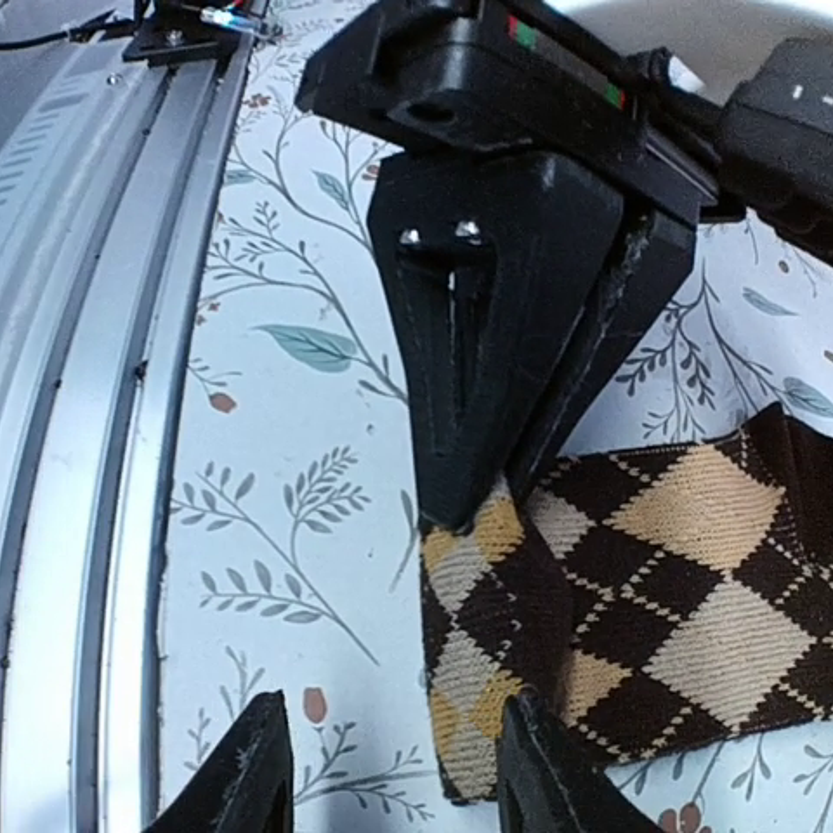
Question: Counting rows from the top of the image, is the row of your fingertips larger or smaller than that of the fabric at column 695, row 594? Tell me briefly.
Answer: The row number is larger for the fingertips.

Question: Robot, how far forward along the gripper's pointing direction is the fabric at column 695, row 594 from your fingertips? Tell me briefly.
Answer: Approximately 3.2cm.

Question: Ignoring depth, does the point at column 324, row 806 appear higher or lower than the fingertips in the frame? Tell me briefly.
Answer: The point at column 324, row 806 is lower in the frame.

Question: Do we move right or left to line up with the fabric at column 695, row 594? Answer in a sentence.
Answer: I'm going with right.

